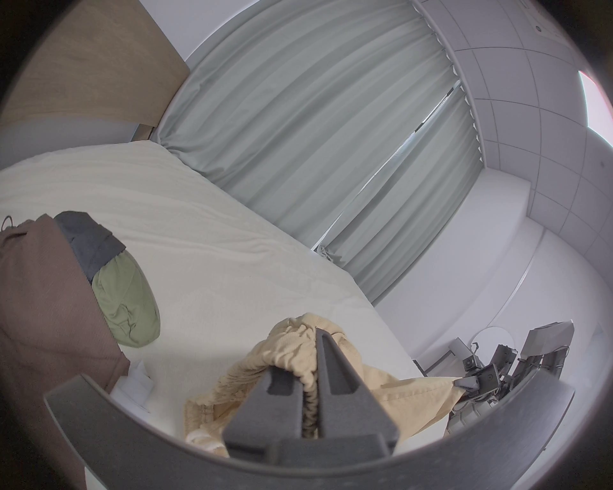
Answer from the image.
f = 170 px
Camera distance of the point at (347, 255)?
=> About 155.8 centimetres
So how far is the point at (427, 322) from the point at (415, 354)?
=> About 42.2 centimetres
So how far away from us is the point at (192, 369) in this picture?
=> About 17.8 centimetres
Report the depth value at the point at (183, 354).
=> About 18.7 centimetres
